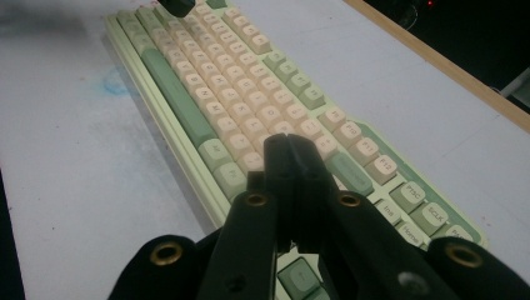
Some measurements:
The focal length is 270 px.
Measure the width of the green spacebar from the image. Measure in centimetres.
1.7cm.
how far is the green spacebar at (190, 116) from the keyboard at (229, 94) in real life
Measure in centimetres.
4.0cm.
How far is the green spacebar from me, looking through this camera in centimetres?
20.8cm.
